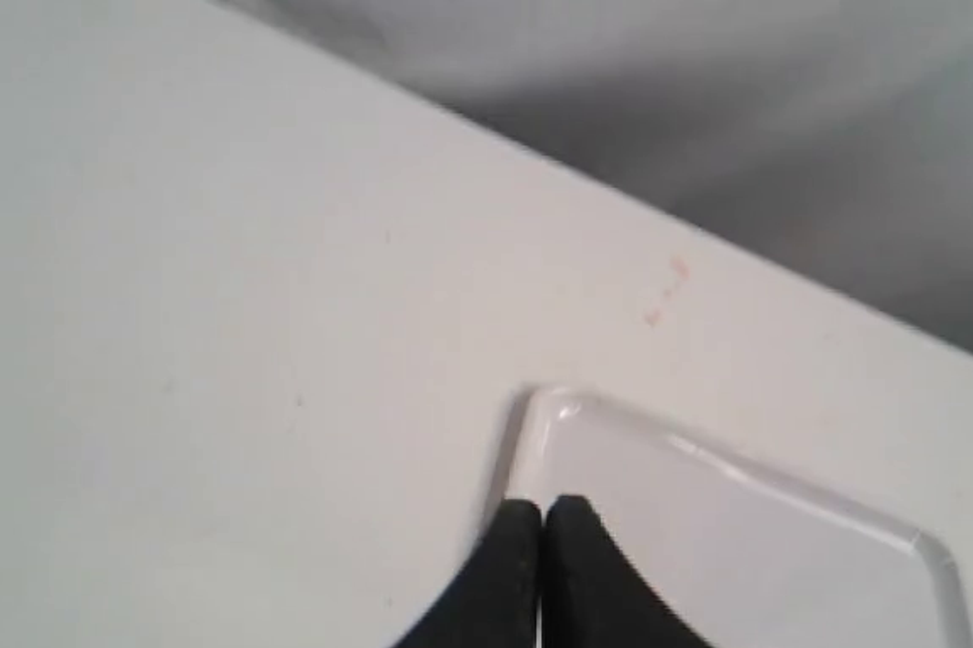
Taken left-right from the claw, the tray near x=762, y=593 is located 4.4 inches to the right.
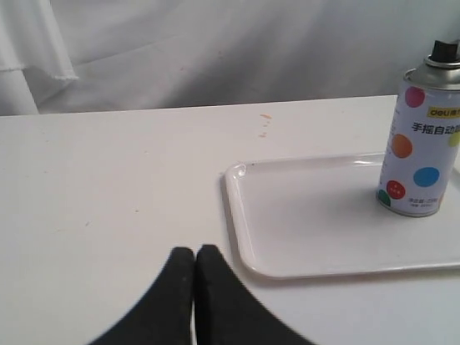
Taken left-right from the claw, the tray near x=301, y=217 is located 4.5 inches to the right.
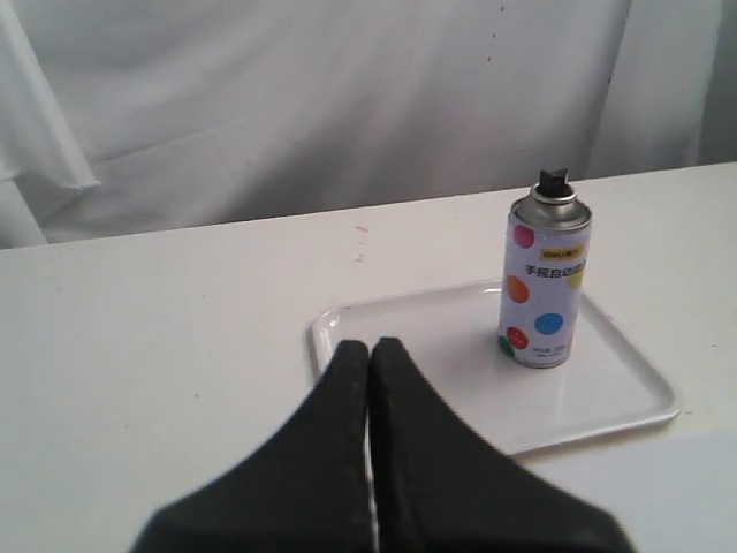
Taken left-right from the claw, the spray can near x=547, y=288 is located 5.4 inches to the right.
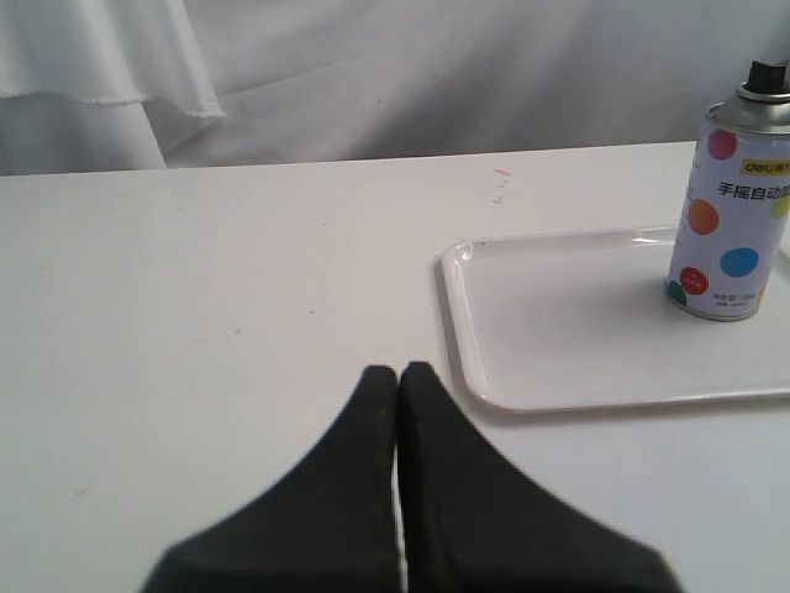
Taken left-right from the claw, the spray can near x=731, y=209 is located 8.2 inches to the right.
